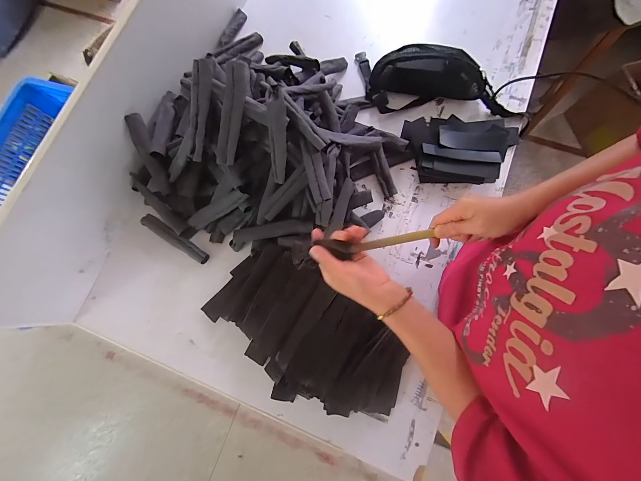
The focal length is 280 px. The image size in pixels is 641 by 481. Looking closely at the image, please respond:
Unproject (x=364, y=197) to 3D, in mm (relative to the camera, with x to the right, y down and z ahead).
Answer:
(103, -100, 659)

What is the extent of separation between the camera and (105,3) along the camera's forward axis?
1868 millimetres

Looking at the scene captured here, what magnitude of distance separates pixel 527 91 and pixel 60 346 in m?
2.253

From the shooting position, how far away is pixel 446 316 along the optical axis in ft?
1.658

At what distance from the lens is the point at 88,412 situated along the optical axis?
4.718ft

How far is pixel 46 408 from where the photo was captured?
1435mm

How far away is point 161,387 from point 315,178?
4.718ft

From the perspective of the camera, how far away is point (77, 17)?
6.249 ft

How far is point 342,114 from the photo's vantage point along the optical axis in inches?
29.30

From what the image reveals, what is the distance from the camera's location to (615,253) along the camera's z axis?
0.731 ft

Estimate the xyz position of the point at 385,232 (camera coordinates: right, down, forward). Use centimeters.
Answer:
(16.2, -1.9, 70.3)

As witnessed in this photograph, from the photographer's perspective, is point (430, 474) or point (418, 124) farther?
point (430, 474)

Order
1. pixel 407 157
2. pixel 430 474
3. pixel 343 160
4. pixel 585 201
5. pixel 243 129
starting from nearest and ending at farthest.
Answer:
pixel 585 201 < pixel 243 129 < pixel 343 160 < pixel 407 157 < pixel 430 474

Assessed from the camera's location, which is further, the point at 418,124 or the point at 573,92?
the point at 573,92

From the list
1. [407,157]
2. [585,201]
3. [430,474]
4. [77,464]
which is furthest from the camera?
[77,464]

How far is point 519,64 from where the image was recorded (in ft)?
2.604

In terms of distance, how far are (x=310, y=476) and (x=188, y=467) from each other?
57.7 cm

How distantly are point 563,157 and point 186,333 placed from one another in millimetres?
1968

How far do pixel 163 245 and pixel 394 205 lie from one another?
0.593 m

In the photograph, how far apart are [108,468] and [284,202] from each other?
166.2cm

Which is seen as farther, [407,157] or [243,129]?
[407,157]

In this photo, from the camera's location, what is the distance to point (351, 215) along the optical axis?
2.250ft

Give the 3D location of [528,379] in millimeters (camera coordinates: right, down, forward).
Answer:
(179, 120, 244)
